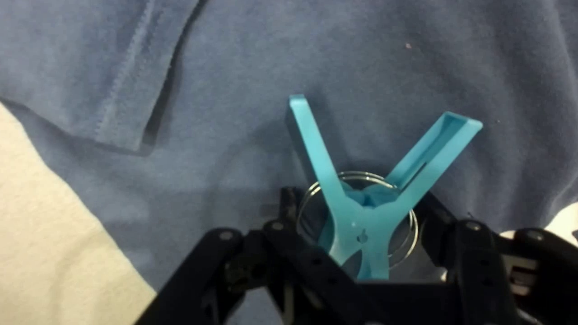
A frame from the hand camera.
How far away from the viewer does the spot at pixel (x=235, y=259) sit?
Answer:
~0.111 meters
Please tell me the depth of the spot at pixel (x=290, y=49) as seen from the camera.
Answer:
~0.142 meters
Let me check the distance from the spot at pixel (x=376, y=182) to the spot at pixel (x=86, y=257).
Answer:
~0.157 meters
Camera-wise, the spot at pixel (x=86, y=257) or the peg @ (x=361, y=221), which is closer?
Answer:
the peg @ (x=361, y=221)
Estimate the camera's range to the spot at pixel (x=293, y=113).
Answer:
~0.138 meters
